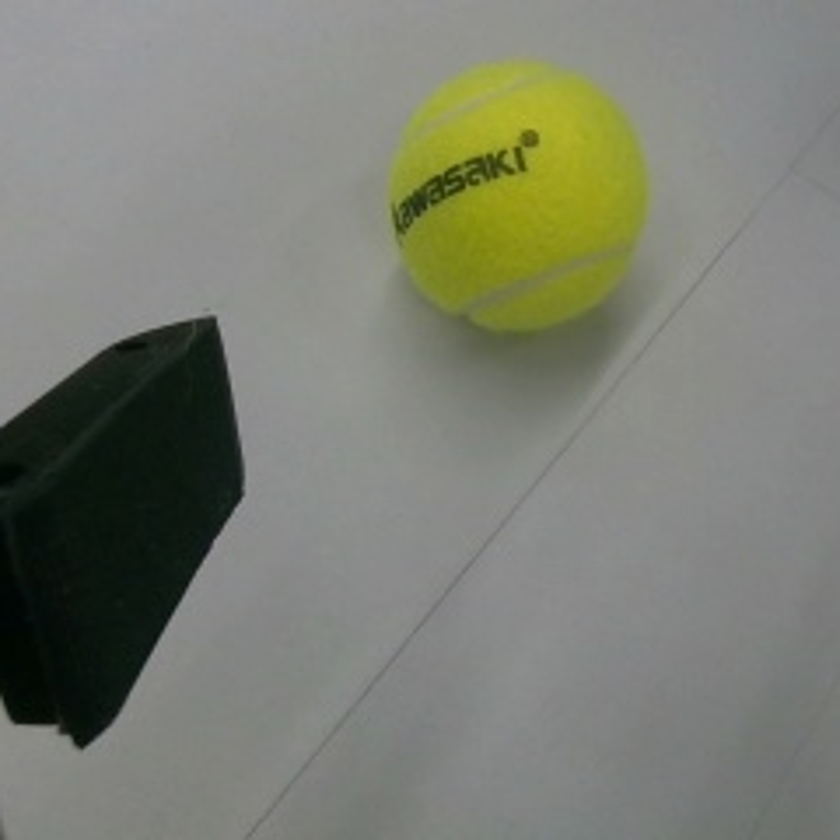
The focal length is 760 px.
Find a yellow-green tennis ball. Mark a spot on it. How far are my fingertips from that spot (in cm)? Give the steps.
Where the fingertips would meet: at (562, 387), depth ≈ 10.8 cm
Yellow-green tennis ball: at (519, 169), depth ≈ 16.7 cm
Forward = object depth − fingertip depth = 16.7 − 10.8 = 5.9 cm
Right of the fingertips ≈ -0.7 cm
Down from the fingertips ≈ -5.0 cm
Distance = √(forward² + right² + down²) = √(5.9² + (-0.7)² + (-5.0)²) = 7.8 cm
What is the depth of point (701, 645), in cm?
19.5
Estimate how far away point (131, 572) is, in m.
0.07
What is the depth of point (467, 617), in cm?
19.1
